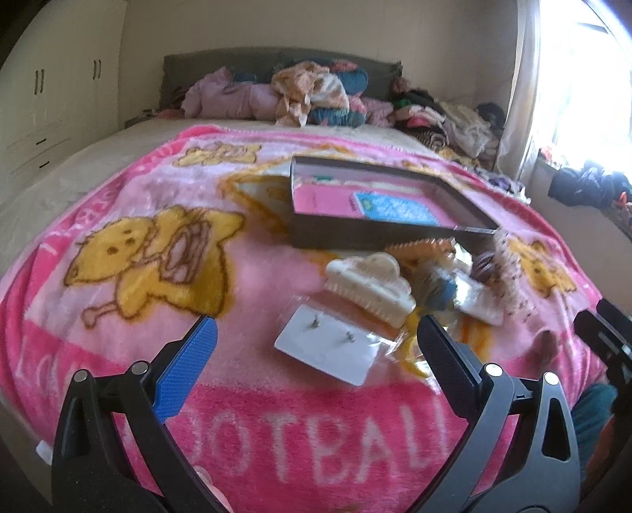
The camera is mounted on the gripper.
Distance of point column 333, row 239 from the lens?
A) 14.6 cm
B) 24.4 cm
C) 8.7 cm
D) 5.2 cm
B)
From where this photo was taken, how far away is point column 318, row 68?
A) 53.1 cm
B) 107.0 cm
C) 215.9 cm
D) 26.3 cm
B)
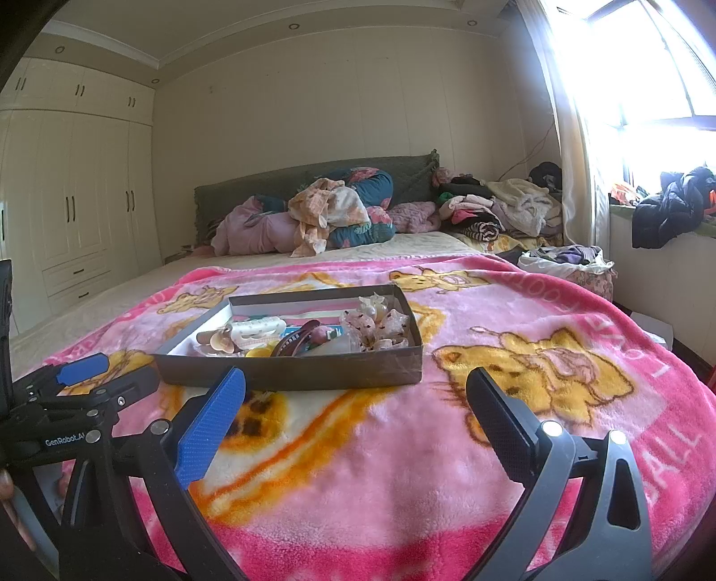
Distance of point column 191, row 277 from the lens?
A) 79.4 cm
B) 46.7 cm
A)
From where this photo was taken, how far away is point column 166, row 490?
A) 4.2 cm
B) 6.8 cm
A)
